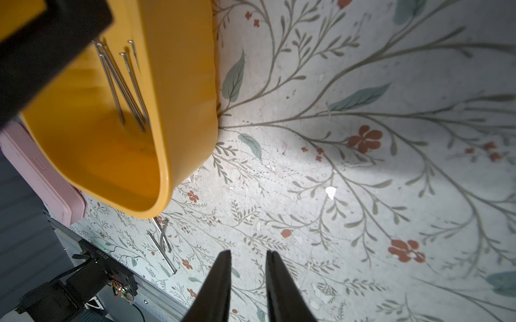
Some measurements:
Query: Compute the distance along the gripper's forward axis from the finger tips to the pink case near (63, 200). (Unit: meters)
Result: ~0.188 meters.
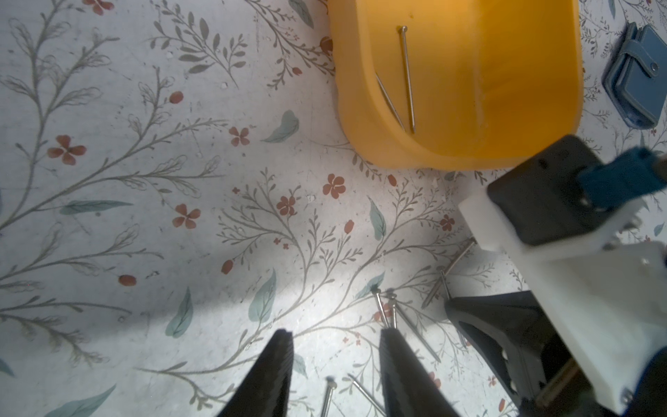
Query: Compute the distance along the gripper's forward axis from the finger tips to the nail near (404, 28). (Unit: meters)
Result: ~0.157 meters.
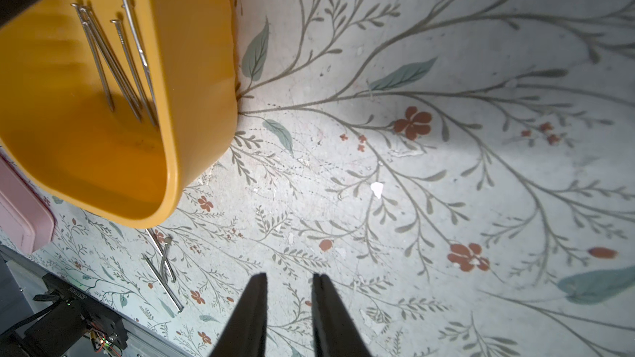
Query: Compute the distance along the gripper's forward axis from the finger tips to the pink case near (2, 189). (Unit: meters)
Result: ~0.193 meters.
